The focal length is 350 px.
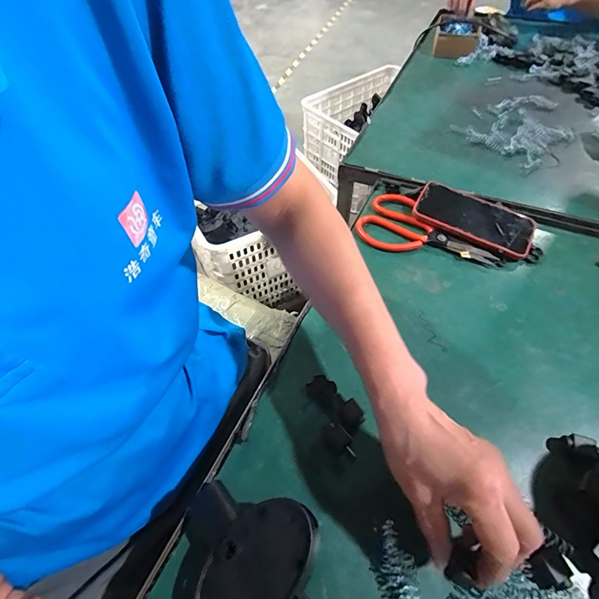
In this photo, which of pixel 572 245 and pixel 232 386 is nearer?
pixel 232 386

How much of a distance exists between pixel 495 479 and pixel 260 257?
0.83 meters

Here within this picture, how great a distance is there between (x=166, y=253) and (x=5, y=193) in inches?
4.59

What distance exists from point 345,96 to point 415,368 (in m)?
1.69

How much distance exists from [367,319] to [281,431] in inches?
5.93

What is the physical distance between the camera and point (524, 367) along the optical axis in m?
0.39

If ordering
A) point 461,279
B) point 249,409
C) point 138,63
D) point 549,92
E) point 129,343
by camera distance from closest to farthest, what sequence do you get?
point 138,63 < point 129,343 < point 249,409 < point 461,279 < point 549,92

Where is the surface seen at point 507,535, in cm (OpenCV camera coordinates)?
(12.6, 14.3, 21.1)

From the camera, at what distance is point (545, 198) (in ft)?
1.77

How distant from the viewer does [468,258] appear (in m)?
0.48

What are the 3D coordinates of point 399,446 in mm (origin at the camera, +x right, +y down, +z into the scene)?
(73, 107, 253)

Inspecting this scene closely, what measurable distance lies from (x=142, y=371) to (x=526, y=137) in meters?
0.75

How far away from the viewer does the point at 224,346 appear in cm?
41.4

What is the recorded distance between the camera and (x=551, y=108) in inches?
28.46

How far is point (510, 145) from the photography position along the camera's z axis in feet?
2.08

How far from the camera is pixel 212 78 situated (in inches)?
8.28

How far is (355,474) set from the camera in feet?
1.07

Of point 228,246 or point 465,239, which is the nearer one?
point 465,239

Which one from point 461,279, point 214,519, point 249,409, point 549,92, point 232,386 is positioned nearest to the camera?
point 214,519

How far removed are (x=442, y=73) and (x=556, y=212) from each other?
21.51 inches

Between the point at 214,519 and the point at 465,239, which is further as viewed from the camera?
the point at 465,239

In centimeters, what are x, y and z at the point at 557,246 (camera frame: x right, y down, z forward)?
(35.9, -7.4, 48.5)

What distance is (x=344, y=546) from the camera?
0.29 metres
